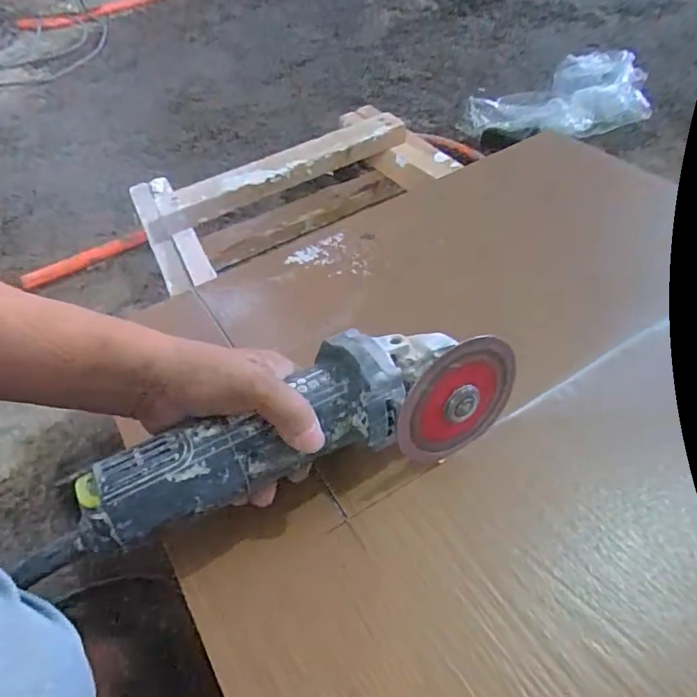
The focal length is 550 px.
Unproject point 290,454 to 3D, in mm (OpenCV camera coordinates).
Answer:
(-36, 66, 341)

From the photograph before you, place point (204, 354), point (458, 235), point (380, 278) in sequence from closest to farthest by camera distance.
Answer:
1. point (204, 354)
2. point (380, 278)
3. point (458, 235)

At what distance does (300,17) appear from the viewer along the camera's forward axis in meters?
1.266

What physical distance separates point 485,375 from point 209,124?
846 millimetres

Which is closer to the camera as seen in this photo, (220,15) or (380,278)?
(380,278)

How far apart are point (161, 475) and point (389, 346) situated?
162 millimetres

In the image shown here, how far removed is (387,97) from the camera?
3.409 feet

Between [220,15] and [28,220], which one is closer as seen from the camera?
[28,220]

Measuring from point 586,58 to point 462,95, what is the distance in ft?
0.701

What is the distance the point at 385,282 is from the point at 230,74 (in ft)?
2.718

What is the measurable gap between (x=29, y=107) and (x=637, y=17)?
50.10 inches

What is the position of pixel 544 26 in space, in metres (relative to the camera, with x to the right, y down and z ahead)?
(0.397, -0.652, 1.108)

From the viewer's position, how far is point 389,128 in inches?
29.64

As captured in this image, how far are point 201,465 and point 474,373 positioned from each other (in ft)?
0.586

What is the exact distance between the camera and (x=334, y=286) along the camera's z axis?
53.4 cm

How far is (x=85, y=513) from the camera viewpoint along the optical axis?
0.300m

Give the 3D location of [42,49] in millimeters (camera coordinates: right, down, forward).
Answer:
(-709, -691, 1265)

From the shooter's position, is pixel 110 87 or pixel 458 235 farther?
pixel 110 87

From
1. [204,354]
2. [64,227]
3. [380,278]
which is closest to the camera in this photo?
[204,354]

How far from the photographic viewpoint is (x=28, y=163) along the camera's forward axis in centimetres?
98.6

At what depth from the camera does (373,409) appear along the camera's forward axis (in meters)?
0.349

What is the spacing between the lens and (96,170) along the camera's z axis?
3.099 feet

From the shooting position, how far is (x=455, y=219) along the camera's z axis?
68.7 cm
